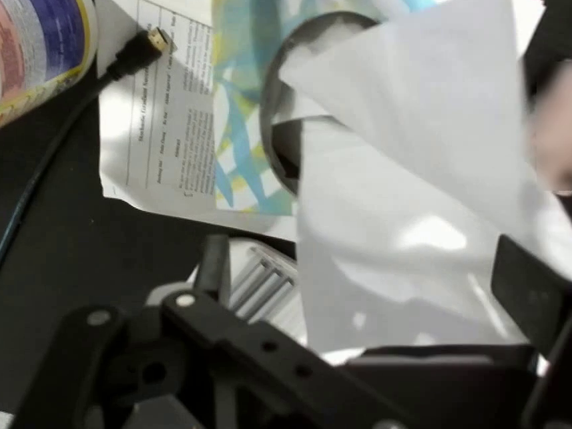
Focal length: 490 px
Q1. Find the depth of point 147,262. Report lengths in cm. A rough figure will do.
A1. 45 centimeters.

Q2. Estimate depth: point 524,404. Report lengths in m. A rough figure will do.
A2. 0.09 meters.

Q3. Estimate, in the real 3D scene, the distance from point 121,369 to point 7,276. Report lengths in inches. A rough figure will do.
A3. 17 inches.

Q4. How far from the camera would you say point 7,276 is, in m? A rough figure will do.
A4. 0.48 meters.

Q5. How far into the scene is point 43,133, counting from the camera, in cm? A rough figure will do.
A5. 39 centimeters.

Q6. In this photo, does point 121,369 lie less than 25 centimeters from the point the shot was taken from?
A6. Yes.

